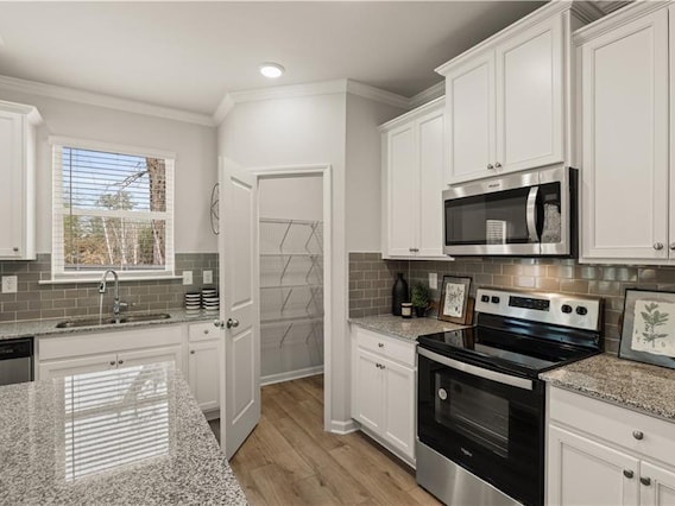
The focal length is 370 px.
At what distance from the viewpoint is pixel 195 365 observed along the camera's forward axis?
121 inches

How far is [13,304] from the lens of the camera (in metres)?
2.96

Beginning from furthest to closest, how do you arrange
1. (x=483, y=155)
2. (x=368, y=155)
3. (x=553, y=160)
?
(x=368, y=155) > (x=483, y=155) > (x=553, y=160)

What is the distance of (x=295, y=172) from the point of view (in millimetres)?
3000

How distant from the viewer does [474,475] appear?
1.86m

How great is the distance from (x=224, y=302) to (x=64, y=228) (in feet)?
5.68

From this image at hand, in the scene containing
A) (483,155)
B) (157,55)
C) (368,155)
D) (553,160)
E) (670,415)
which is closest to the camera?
(670,415)

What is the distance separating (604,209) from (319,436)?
2417mm

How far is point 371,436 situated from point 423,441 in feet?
2.20

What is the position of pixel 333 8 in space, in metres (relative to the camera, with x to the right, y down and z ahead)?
(-0.02, -1.33, 2.04)

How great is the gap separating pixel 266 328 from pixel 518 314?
2.64 meters

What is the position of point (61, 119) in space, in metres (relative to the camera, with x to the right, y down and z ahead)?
(-2.24, -1.09, 3.13)

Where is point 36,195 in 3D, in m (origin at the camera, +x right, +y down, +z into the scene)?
(-2.37, -0.45, 3.04)

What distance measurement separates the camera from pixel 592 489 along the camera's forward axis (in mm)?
1421

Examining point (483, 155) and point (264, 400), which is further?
point (264, 400)

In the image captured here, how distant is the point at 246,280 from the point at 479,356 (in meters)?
1.75

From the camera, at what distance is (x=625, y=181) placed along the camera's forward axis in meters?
1.60

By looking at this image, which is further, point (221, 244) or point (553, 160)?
point (221, 244)

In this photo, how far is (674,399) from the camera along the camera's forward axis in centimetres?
128

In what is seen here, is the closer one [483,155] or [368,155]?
[483,155]

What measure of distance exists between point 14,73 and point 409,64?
2.89 m

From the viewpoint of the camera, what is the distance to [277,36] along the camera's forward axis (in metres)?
2.31

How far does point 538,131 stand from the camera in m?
1.84
